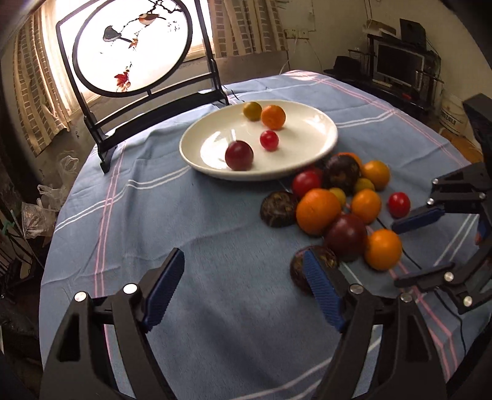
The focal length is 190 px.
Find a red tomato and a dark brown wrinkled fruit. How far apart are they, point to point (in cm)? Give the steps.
Red tomato: at (306, 181), depth ≈ 18.7 cm
Dark brown wrinkled fruit: at (277, 211), depth ≈ 18.8 cm
Gap in the image plane ≈ 4.4 cm
Depth gap = 18.8 - 18.7 = 0.1 cm
Distance = √(gap in the image plane² + depth gap²) = √(4.4² + 0.1²) = 4.4 cm
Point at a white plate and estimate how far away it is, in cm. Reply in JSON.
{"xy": [308, 135], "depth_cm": 29.5}
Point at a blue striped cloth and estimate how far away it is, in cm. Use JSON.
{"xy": [236, 334], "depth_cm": 12.6}
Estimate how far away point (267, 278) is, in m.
0.159
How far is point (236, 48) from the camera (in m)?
0.754
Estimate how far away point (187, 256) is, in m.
0.183
